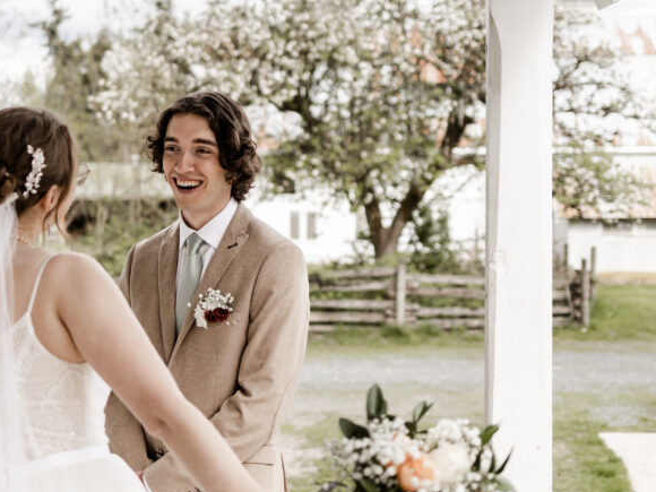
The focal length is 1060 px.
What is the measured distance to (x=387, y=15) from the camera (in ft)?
35.5

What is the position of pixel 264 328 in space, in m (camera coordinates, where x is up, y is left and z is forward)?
(-0.23, 0.17, 2.90)

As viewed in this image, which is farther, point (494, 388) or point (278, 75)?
point (278, 75)

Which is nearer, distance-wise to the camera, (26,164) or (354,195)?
(26,164)

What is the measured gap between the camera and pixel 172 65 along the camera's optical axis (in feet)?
35.5

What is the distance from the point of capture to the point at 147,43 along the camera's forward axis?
1089cm

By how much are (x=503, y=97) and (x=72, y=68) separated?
856cm

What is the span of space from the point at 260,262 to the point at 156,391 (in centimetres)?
98

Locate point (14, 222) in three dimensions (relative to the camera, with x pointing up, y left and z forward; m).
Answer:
(0.05, 0.63, 2.11)

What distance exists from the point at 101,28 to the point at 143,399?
9.63 meters

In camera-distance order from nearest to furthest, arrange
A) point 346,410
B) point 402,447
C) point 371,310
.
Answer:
point 402,447 → point 346,410 → point 371,310

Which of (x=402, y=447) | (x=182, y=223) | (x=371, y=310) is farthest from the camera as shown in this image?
(x=371, y=310)

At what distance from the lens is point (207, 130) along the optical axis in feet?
9.80

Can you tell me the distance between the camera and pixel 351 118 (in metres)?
10.7

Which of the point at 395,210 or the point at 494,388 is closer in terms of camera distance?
the point at 494,388

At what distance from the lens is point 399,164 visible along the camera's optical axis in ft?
35.3

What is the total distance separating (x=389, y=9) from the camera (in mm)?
10817

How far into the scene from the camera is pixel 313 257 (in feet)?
35.7

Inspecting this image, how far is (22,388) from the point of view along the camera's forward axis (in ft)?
6.88

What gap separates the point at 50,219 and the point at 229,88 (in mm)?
8601

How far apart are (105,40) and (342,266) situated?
3.41 m

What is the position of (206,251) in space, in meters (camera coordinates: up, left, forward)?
(-0.02, 0.35, 3.04)

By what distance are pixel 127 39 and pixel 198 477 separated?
31.0 ft
